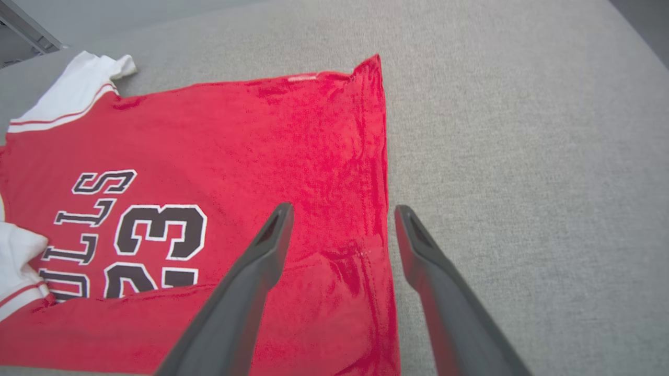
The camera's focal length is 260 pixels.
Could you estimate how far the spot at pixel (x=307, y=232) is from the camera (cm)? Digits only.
19
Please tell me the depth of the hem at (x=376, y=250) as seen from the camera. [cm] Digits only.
17
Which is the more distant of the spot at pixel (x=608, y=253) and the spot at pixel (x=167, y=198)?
spot at pixel (x=167, y=198)
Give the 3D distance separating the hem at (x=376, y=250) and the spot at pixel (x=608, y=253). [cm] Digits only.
15
